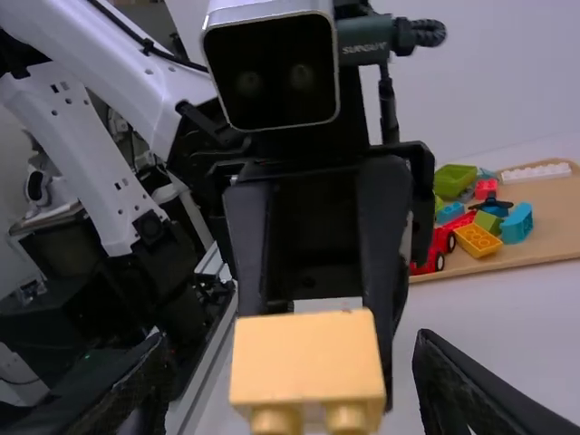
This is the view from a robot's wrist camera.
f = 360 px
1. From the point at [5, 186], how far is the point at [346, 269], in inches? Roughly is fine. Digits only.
67
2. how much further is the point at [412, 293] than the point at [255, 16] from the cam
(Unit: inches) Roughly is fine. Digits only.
14
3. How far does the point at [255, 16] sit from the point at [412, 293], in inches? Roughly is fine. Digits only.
17
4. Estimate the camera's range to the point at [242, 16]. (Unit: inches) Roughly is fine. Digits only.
4
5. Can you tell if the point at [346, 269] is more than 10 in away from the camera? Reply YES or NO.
NO
